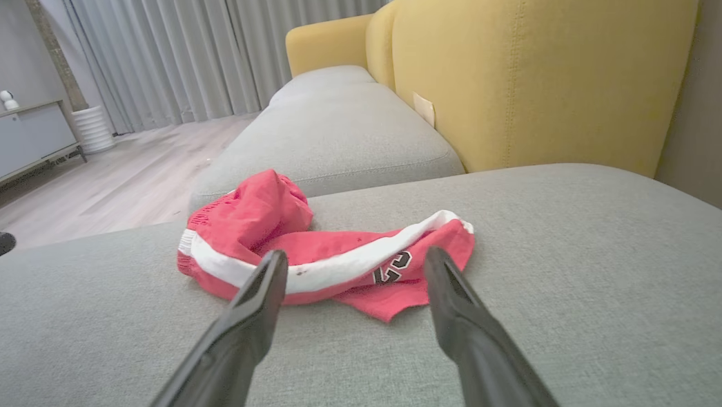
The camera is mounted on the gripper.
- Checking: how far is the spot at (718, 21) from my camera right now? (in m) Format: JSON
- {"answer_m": 0.496}
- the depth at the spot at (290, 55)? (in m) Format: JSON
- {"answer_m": 2.762}
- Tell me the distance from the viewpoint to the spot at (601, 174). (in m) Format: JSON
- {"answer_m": 0.425}
